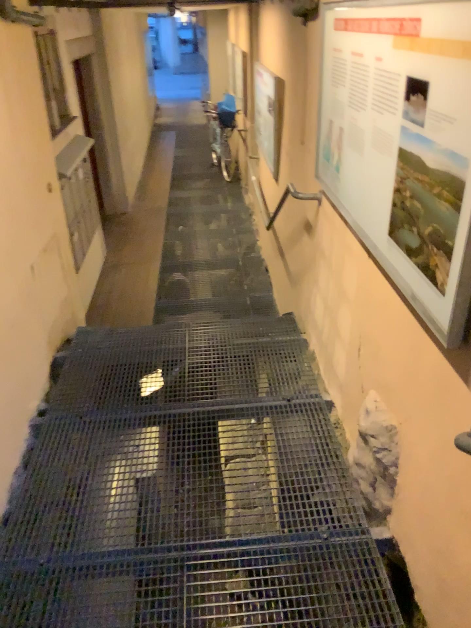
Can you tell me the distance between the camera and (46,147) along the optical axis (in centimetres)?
345

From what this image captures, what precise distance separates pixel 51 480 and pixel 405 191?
2093 mm

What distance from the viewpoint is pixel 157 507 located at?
2393 mm

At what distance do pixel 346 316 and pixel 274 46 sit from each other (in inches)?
114

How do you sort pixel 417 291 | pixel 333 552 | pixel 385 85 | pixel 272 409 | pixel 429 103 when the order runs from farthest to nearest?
pixel 272 409 → pixel 333 552 → pixel 385 85 → pixel 417 291 → pixel 429 103

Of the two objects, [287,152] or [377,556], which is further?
[287,152]

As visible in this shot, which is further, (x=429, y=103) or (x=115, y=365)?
(x=115, y=365)

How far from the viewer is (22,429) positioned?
9.18 feet

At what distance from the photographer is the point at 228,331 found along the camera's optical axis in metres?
3.71

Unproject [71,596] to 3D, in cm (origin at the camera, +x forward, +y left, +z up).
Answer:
(206, 65, -115)

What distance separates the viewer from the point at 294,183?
4273 mm

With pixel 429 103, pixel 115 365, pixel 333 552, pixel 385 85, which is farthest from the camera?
pixel 115 365

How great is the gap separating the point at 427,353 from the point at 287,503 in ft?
3.58

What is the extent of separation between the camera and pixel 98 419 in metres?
2.94

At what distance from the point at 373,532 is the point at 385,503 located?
199 millimetres

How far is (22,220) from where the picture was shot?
9.61ft

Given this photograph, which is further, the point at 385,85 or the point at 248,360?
the point at 248,360

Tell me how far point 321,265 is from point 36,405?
75.1 inches

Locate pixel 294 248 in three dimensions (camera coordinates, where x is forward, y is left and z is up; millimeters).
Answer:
(4074, -473, 469)

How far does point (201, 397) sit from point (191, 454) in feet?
1.43

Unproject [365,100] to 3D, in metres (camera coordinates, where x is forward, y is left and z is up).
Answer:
(2.10, -0.53, 0.84)

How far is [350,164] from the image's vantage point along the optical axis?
2.37 metres

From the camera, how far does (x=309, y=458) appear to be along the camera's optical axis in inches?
103
